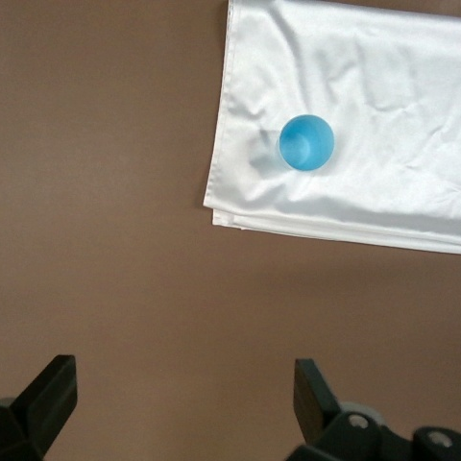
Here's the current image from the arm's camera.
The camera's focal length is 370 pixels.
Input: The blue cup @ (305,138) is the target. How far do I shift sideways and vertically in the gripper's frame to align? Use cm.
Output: Right by 13.9 centimeters, then up by 16.1 centimeters
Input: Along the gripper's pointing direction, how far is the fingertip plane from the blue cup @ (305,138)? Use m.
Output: ~0.349 meters
